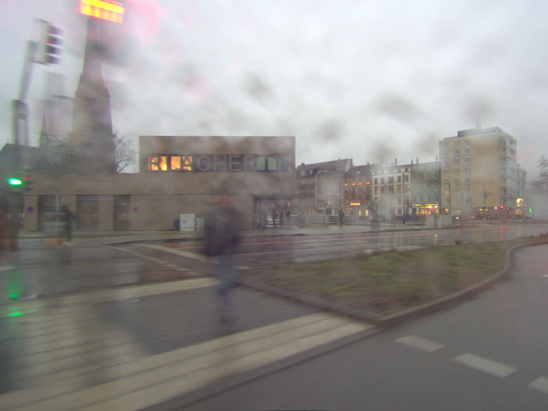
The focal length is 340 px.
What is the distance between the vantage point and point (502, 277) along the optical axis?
708 centimetres

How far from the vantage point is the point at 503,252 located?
10745 millimetres

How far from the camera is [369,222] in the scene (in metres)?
36.0

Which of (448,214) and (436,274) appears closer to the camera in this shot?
(436,274)

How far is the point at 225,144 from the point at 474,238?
1970 centimetres

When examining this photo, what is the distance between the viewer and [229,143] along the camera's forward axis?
28.4 metres

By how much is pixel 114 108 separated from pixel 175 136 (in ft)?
87.9

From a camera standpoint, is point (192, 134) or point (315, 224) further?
point (315, 224)

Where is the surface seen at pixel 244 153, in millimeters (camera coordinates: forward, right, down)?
(28329, -2386, -4172)

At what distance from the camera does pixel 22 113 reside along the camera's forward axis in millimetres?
15568

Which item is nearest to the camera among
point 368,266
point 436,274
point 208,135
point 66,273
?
point 436,274

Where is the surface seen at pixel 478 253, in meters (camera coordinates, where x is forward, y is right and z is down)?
(10.40, 6.57, 1.49)

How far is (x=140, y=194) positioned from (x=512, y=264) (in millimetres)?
26498

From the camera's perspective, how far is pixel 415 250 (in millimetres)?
11984

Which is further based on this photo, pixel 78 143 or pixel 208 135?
pixel 208 135

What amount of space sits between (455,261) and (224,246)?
7.04 meters

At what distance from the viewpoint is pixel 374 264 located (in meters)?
8.41

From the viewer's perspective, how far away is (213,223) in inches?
185

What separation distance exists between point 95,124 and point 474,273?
303 inches

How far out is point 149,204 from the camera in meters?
28.6

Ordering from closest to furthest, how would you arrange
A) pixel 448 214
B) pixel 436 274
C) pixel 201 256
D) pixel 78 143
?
pixel 201 256, pixel 78 143, pixel 436 274, pixel 448 214

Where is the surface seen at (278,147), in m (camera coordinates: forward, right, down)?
(28.23, 0.45, -4.64)

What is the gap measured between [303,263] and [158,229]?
74.2 feet
